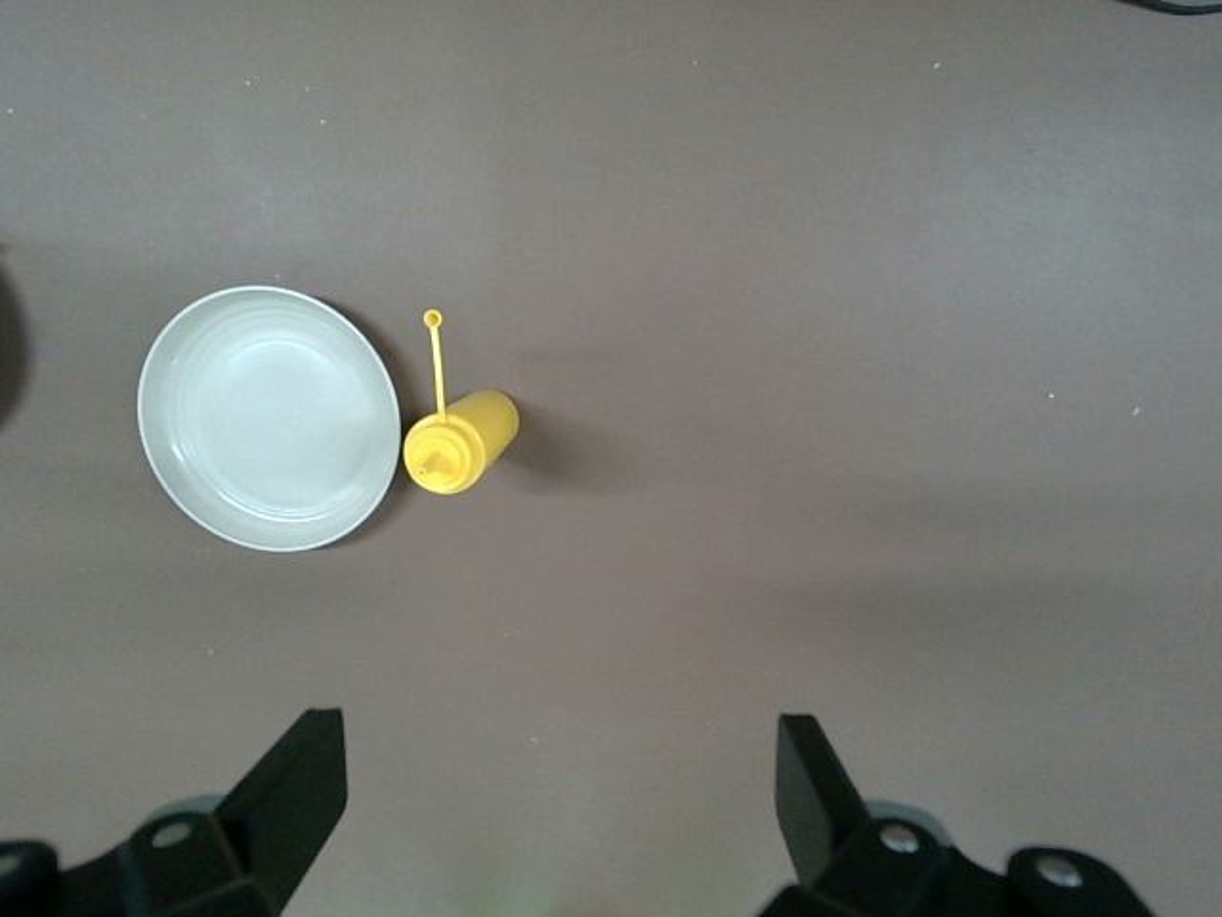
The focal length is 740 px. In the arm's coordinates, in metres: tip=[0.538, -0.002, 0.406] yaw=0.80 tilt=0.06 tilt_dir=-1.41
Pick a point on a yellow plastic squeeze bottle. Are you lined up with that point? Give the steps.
Yellow plastic squeeze bottle: at (451, 447)
Spot straight below the gripper: (616, 452)
Offset right in the image ~ -0.087 m
Offset up in the image ~ 0.027 m
Image right, in the arm's axes = (cos(yaw), sin(yaw)) = (cos(0.80), sin(0.80)) = (0.697, 0.717)
Image up, in the arm's axes = (-sin(yaw), cos(yaw)) = (-0.717, 0.697)
Move = offset right * image right + offset up * image up = -0.087 * (0.697, 0.717) + 0.027 * (-0.717, 0.697) = (-0.080, -0.044) m
Goal = tip + move = (0.538, -0.002) + (-0.080, -0.044) = (0.458, -0.046) m
Distance to move = sqrt((-0.080)**2 + (-0.044)**2) = 0.091 m
Lined up (within 0.02 m)? 0.091 >= 0.02, so no
